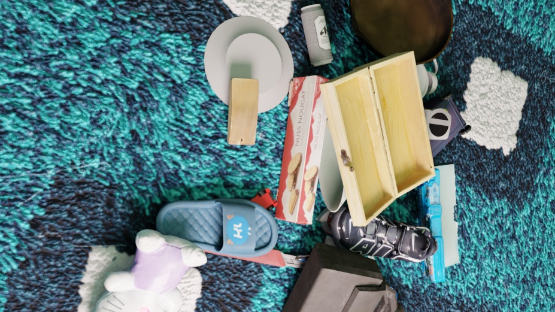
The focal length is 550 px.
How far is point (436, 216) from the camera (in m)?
1.192
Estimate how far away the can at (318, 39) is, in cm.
104.1
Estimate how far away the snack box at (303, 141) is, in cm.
103.3
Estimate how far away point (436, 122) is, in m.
1.099
